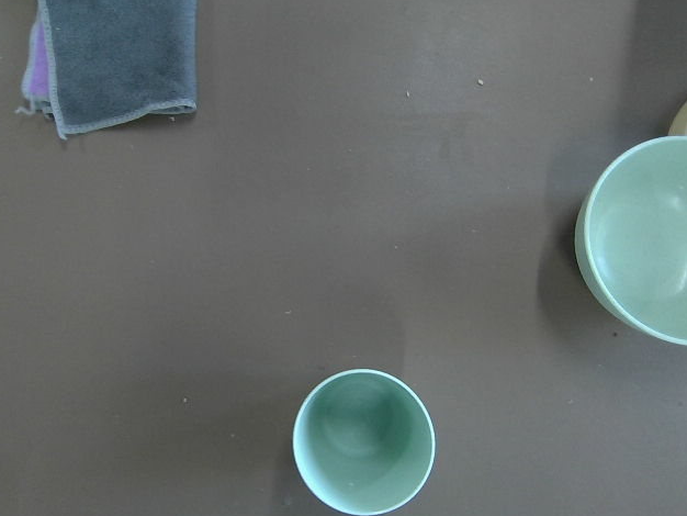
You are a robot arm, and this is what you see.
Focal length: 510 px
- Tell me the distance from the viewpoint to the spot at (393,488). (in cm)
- 29.1 cm
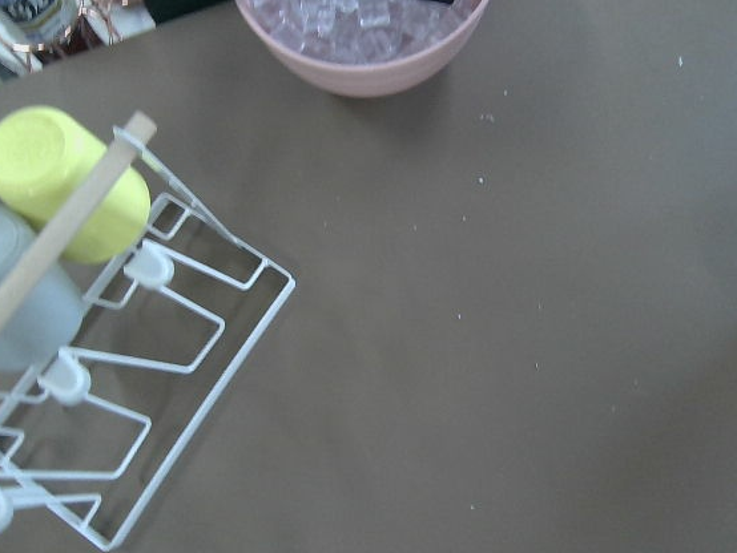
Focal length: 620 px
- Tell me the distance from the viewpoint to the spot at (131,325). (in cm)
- 48.1 cm
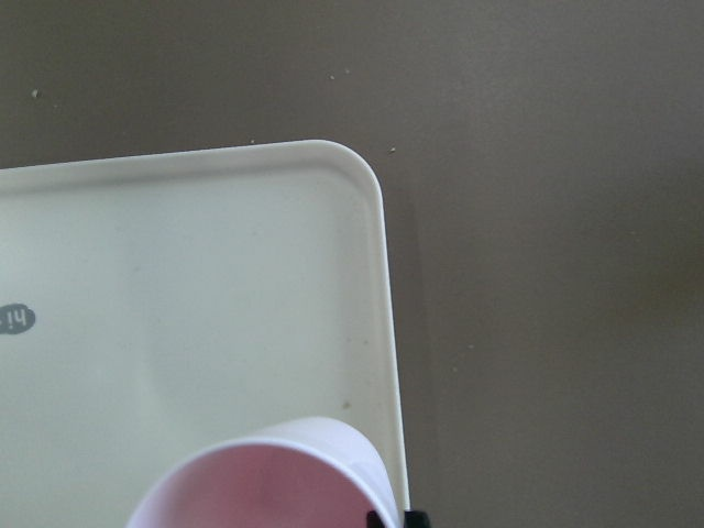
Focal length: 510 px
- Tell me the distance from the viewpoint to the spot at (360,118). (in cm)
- 27.4 cm
